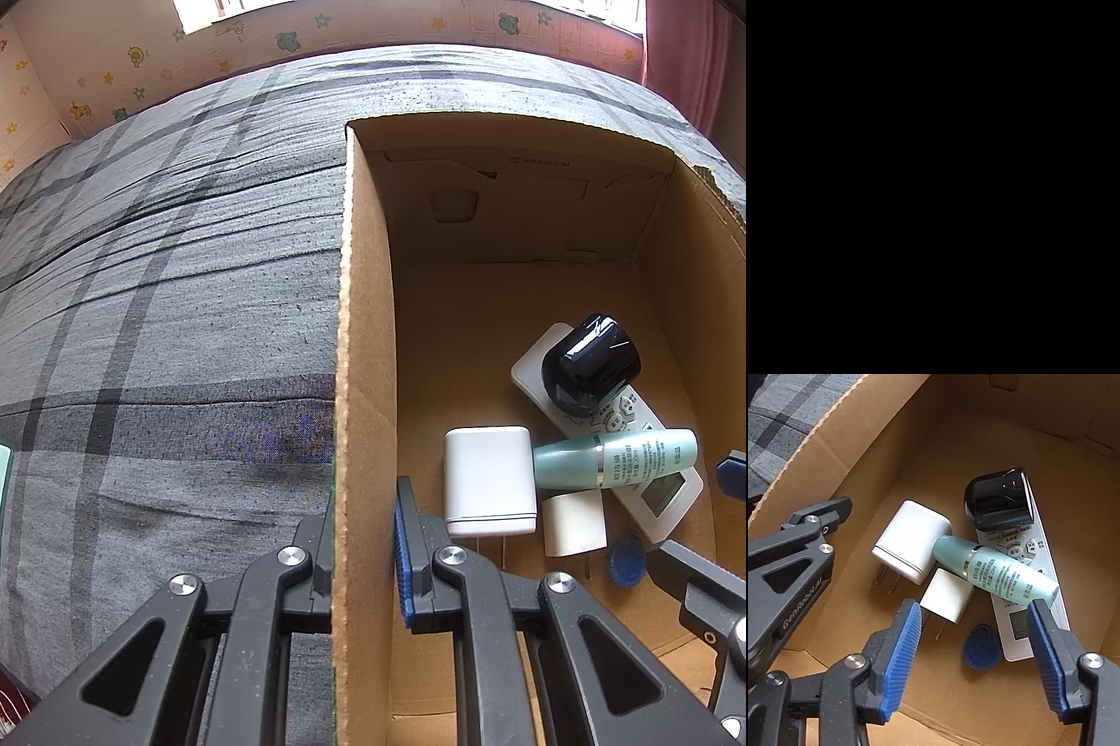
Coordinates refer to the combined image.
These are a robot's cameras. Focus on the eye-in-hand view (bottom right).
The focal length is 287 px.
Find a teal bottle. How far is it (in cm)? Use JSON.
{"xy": [1003, 575], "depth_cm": 16.8}
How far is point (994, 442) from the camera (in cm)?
25.9
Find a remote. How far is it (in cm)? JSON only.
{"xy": [1044, 555], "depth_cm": 19.4}
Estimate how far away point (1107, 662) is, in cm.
7.3
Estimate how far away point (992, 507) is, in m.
0.175
